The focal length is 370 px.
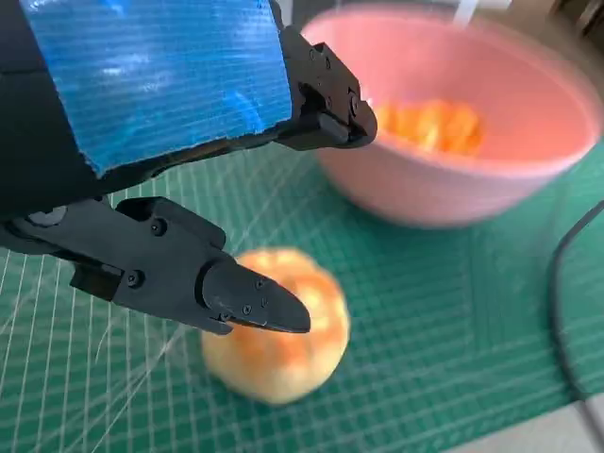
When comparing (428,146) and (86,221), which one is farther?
(428,146)

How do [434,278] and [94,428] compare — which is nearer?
[94,428]

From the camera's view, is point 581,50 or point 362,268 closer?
point 362,268

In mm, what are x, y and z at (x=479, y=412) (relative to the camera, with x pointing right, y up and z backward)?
(99, -101, -202)

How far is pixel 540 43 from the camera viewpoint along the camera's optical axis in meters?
2.392

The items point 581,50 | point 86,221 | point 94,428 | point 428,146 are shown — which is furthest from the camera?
point 581,50

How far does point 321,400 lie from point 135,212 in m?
0.152

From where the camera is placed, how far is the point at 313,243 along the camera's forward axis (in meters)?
0.263

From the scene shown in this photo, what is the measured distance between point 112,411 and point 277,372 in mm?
88

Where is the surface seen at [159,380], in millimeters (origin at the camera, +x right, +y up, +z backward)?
(-73, -79, -191)

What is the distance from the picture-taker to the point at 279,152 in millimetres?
323

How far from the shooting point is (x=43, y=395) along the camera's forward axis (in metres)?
0.179

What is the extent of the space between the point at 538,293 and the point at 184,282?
26.3 cm

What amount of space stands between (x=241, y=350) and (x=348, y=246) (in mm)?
126

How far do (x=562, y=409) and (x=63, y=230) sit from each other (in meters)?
0.261

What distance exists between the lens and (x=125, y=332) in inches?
8.06

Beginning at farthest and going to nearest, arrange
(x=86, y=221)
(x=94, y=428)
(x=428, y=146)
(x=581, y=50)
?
1. (x=581, y=50)
2. (x=428, y=146)
3. (x=94, y=428)
4. (x=86, y=221)

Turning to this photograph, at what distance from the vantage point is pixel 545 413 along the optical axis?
0.206 metres

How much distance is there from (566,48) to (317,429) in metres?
3.077

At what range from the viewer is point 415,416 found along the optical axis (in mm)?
196

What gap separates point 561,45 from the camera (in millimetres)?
2415

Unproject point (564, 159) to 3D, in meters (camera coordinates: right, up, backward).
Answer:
(0.139, 0.036, -0.192)

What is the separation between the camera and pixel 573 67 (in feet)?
7.256
